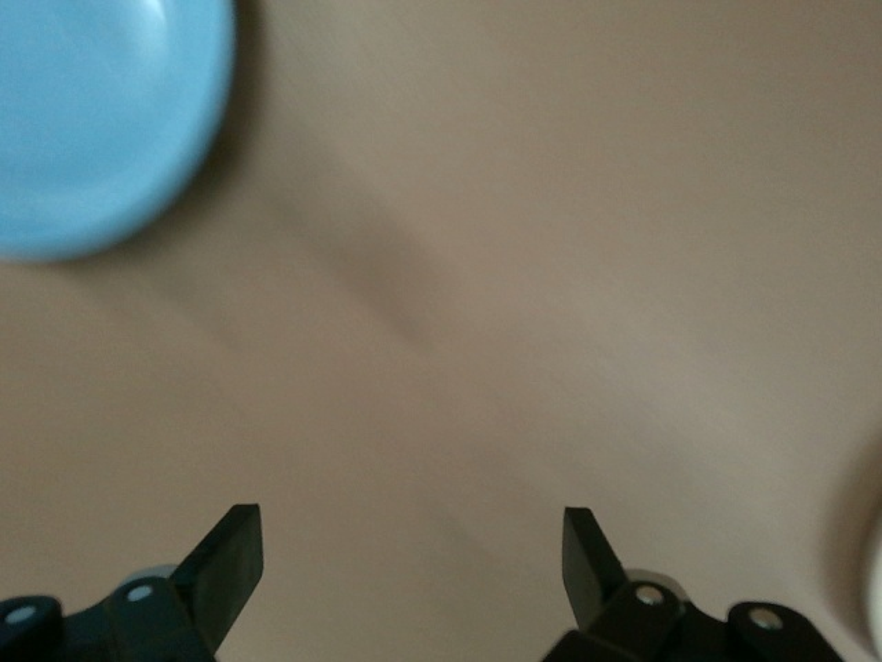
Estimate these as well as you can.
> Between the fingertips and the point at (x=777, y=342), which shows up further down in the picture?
the fingertips
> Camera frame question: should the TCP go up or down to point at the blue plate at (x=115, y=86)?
up
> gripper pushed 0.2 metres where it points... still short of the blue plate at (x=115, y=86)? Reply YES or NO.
NO
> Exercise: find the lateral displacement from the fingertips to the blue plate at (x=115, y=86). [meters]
left 0.133 metres
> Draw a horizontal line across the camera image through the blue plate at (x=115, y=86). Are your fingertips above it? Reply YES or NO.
NO
